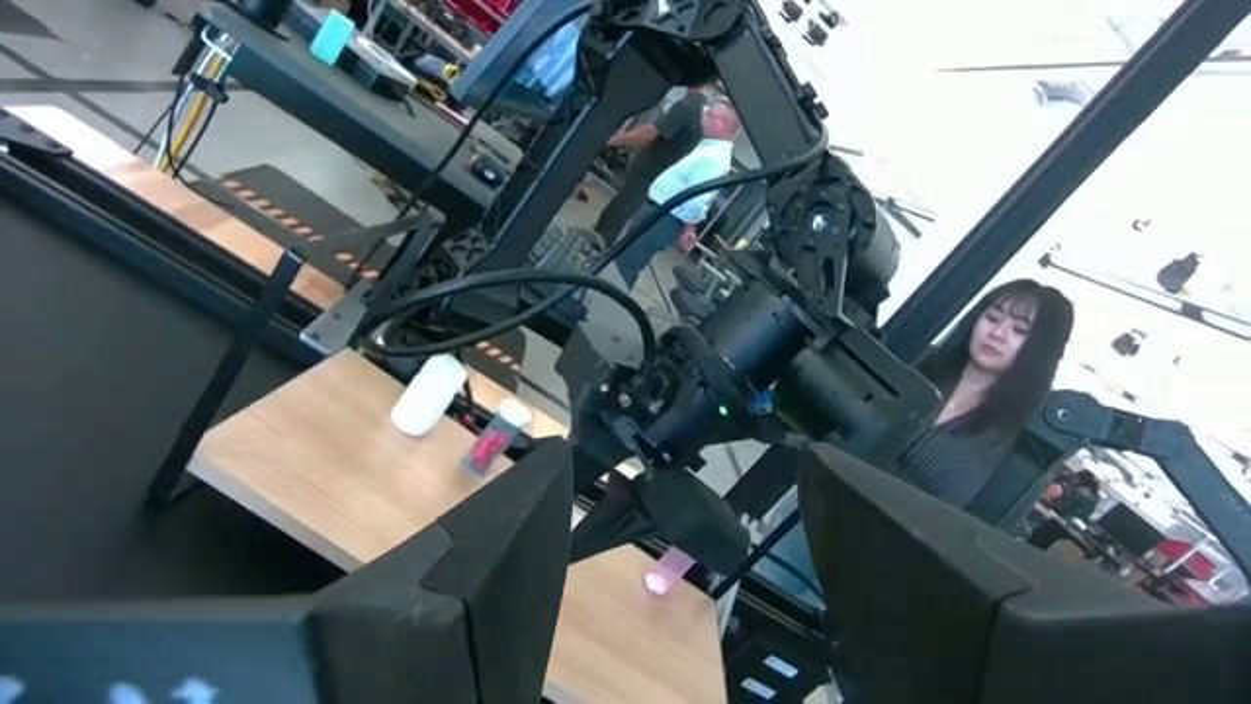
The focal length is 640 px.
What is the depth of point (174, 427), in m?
0.404
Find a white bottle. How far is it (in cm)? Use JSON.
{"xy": [432, 390], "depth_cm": 47.5}
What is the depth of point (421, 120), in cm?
93.2
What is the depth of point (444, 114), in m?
1.085
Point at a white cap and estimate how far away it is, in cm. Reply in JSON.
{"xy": [515, 411], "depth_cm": 50.5}
